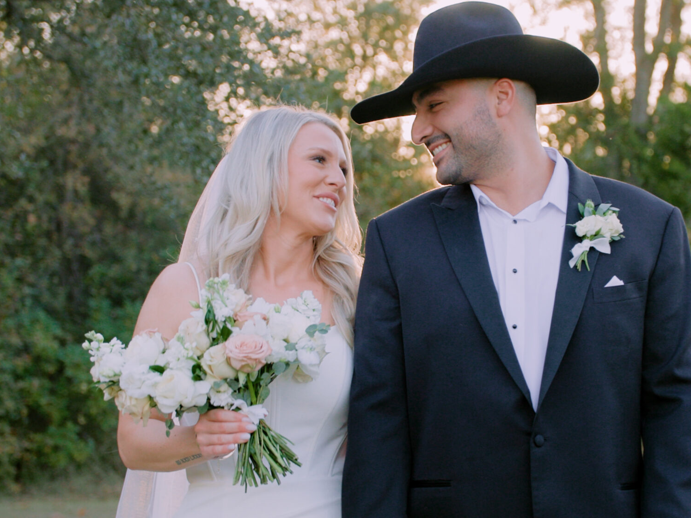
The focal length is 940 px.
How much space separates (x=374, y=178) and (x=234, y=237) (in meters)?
9.09

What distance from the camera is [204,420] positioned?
2.62 metres

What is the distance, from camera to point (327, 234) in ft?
11.6

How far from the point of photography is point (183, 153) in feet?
22.5

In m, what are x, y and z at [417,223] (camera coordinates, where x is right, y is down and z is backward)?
(0.21, -0.10, -2.77)

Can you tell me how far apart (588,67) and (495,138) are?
1.24 ft

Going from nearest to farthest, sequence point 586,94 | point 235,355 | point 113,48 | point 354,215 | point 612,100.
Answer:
point 235,355, point 586,94, point 354,215, point 113,48, point 612,100

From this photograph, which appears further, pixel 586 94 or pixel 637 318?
pixel 586 94

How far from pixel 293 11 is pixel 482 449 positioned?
6.33m

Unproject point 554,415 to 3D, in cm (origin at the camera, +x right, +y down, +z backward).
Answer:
(55, 41, -243)

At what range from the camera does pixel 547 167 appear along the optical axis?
9.25 feet

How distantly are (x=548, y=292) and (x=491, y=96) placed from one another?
0.61m

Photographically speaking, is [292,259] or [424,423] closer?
[424,423]

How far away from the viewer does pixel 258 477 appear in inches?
117

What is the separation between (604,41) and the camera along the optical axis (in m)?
16.8

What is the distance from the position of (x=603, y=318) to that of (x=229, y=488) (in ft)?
4.29

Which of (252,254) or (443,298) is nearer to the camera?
(443,298)

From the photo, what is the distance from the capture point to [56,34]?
742 centimetres

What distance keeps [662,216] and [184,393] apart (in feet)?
4.65

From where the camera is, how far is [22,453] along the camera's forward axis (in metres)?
10.5

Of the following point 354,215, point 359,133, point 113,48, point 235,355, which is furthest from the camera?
point 359,133

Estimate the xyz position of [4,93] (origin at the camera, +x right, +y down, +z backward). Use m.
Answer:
(-3.32, -1.61, -9.49)

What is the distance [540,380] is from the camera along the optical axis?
2479mm
